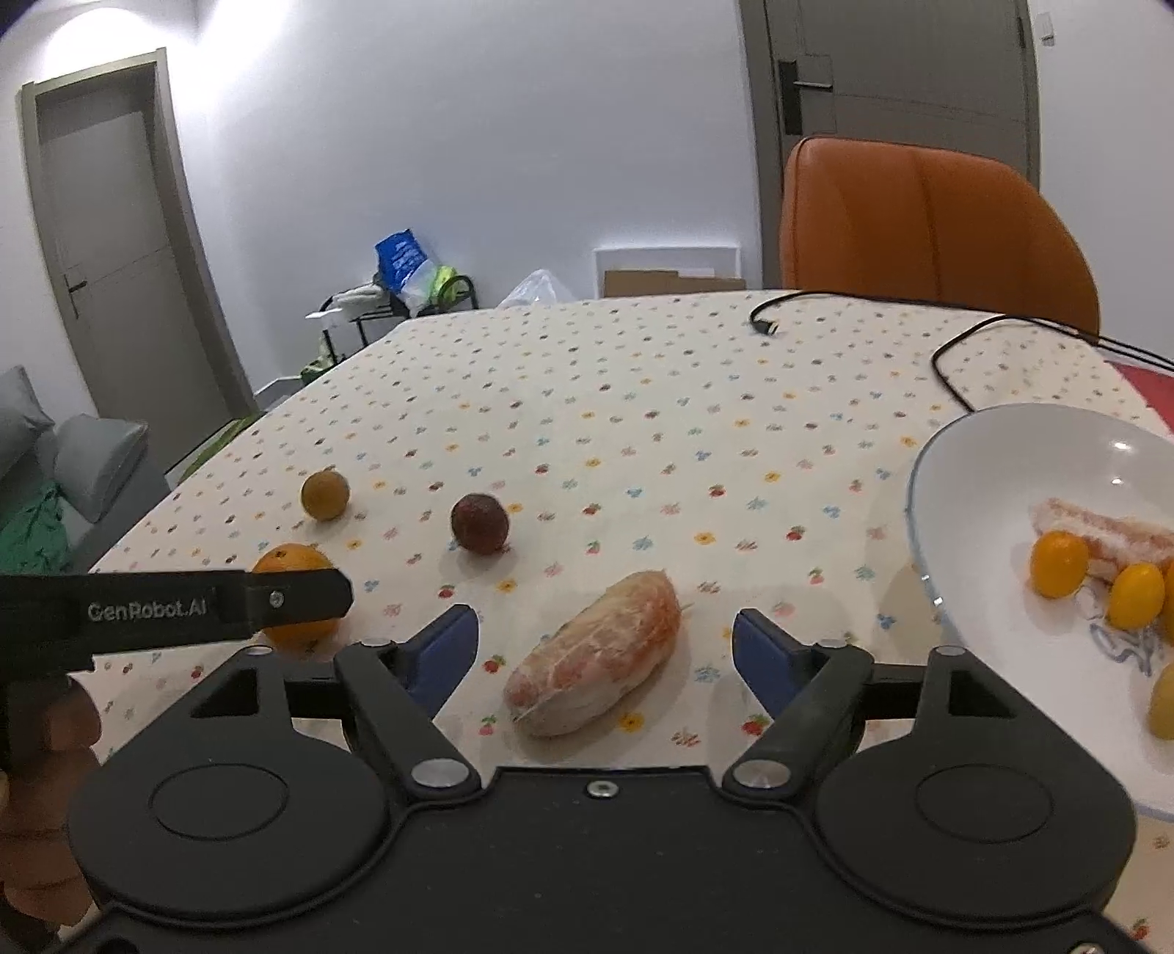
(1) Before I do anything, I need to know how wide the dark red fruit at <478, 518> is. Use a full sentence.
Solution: Edge to edge, the dark red fruit at <478, 518> spans 0.024 meters.
